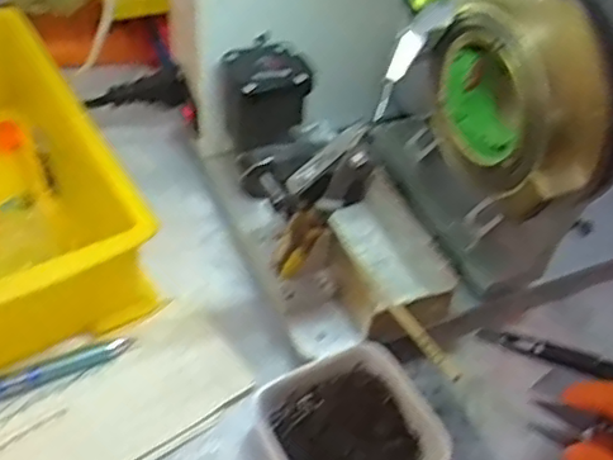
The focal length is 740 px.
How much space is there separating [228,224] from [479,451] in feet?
0.67

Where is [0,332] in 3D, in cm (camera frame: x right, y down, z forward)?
(-16.9, 5.7, 41.5)

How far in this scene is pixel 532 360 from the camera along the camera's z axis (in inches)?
16.88

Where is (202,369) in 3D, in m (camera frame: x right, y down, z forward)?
(-0.057, 0.076, 0.409)

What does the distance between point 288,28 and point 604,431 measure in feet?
1.10

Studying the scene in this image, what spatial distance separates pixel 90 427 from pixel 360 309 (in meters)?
0.15

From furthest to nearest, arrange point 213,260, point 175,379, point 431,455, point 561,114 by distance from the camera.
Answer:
point 213,260, point 175,379, point 431,455, point 561,114

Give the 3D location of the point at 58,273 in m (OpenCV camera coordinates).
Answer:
(-0.119, 0.021, 0.361)

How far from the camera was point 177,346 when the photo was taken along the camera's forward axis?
41.5 centimetres

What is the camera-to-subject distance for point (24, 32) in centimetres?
49.7

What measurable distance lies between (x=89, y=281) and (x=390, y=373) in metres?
0.18

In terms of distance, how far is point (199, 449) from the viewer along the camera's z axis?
38.5 centimetres

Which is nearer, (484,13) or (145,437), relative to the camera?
(484,13)

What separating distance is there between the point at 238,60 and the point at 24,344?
202 mm

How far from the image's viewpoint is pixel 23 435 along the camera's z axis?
382 millimetres

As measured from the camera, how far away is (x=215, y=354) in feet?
1.36

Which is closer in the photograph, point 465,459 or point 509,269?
point 465,459

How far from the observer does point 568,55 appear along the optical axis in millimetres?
320

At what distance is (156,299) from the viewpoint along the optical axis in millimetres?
437

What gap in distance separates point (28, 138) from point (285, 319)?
0.23 meters

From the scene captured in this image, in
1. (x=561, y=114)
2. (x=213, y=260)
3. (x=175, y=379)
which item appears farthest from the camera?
(x=213, y=260)

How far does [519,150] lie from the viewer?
0.34 metres

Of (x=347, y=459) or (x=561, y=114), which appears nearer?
(x=561, y=114)
